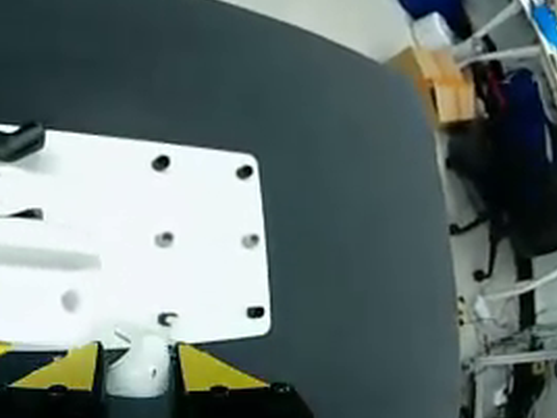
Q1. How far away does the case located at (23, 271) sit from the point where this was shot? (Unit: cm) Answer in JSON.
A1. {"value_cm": 12.8}

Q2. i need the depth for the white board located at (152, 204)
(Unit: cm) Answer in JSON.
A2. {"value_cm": 32.5}

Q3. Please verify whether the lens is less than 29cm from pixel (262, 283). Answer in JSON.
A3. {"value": false}

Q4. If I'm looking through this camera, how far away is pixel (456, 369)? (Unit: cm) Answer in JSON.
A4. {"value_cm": 58.5}

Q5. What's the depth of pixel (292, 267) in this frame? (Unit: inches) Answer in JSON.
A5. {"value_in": 16.2}

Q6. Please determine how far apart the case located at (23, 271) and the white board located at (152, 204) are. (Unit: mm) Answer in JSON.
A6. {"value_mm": 199}

